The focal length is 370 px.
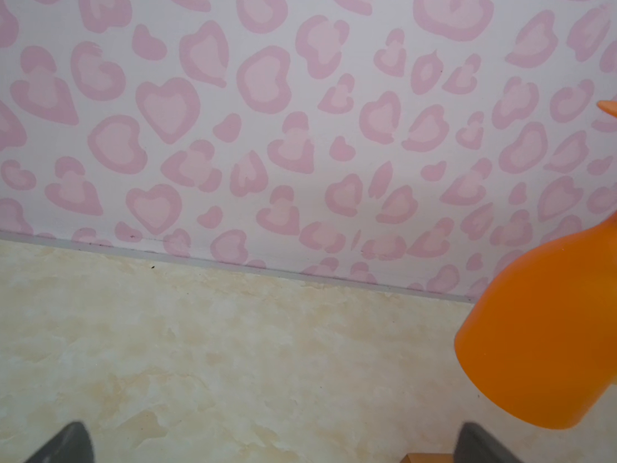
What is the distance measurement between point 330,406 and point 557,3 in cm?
51.7

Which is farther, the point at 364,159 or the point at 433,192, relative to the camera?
the point at 433,192

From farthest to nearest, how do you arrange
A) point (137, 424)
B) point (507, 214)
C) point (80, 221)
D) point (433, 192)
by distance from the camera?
point (507, 214) > point (433, 192) > point (80, 221) > point (137, 424)

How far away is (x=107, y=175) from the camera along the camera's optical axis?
18.01 inches

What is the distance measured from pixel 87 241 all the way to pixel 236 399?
0.305 meters

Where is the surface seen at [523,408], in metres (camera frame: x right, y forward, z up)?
(0.132, 0.248, -0.103)

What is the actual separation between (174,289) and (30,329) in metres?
0.157

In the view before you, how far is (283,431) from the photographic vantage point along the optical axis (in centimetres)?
36.6

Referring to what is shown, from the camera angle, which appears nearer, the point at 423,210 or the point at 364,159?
the point at 364,159

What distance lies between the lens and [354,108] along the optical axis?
19.24 inches

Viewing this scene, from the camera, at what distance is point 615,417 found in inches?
21.92

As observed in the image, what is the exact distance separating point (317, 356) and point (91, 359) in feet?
0.819

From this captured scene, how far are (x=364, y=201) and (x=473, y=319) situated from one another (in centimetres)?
30.3

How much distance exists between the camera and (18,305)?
367 mm

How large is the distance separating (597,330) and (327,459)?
248 mm

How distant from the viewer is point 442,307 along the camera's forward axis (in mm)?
631

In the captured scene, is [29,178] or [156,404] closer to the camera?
[156,404]

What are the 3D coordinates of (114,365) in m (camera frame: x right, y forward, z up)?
(-0.195, 0.356, -0.125)

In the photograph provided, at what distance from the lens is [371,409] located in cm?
42.5

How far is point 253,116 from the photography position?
18.25 inches

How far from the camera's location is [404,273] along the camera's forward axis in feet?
2.148

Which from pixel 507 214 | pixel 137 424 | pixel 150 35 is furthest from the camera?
pixel 507 214

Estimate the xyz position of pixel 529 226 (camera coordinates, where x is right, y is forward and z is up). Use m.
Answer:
(0.360, 0.660, 0.007)
